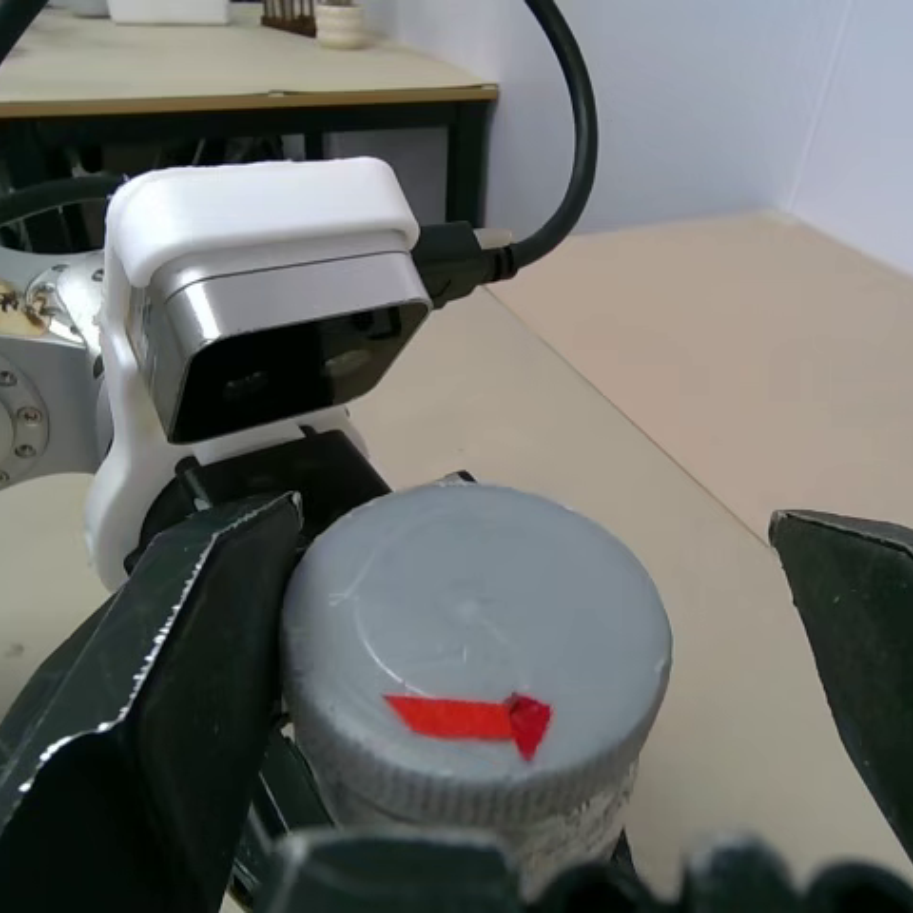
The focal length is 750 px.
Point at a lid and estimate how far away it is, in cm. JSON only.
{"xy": [478, 638], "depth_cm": 8.3}
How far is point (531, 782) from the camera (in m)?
0.071
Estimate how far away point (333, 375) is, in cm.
13.7
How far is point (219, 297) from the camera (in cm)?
10.8
